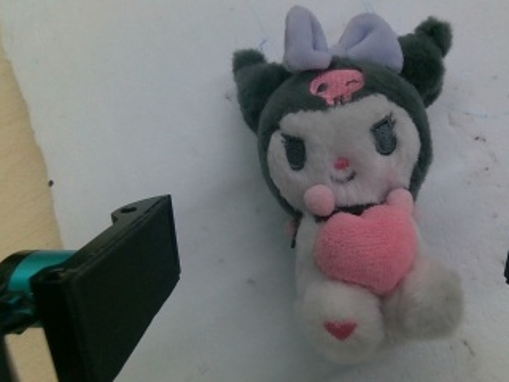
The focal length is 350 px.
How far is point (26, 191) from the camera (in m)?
0.18
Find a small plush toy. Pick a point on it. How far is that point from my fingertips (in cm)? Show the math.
Where the fingertips would meet: at (338, 210), depth ≈ 11.2 cm
Small plush toy: at (333, 105), depth ≈ 10.8 cm
Forward = object depth - fingertip depth = 10.8 - 11.2 = -0.4 cm
Right of the fingertips ≈ -0.2 cm
Down from the fingertips ≈ -3.3 cm
Total distance = √(forward² + right² + down²) = √((-0.4)² + (-0.2)² + (-3.3)²) = 3.3 cm
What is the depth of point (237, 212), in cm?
15.7
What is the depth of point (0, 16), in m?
0.20
